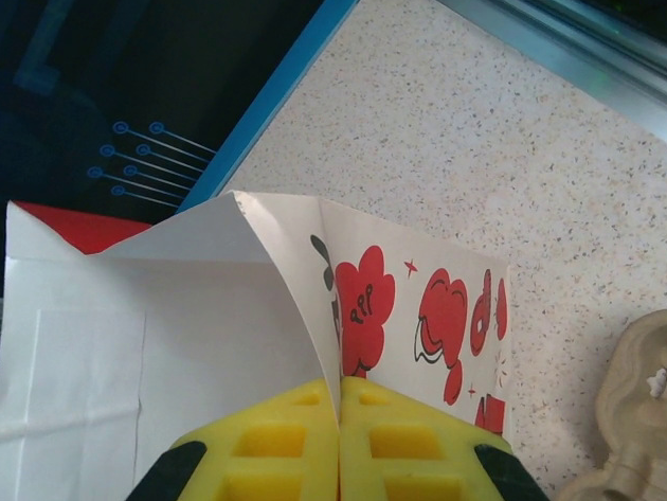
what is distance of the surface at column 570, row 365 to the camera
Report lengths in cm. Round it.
31
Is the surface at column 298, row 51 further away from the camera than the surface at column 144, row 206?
no
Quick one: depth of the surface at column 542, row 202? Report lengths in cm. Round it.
33
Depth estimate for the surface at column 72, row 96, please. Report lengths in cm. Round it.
46
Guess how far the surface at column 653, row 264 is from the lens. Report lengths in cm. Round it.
29
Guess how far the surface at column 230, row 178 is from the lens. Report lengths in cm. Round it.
58
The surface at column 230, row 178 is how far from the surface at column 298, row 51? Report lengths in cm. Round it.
19
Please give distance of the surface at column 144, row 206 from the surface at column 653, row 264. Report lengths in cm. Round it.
61
